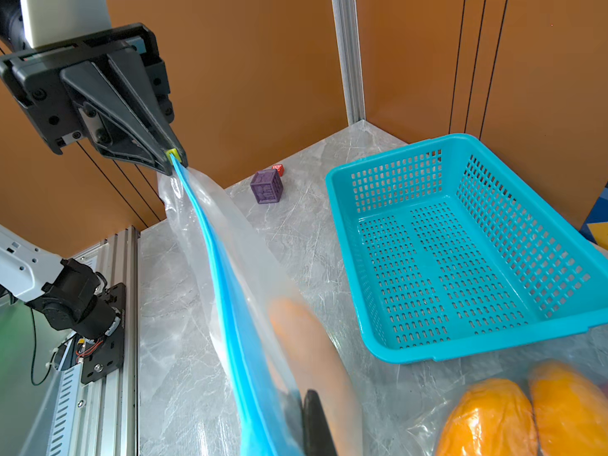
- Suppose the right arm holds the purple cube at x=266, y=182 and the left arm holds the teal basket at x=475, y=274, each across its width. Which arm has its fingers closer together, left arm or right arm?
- Right arm
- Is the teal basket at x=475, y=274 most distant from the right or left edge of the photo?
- Left
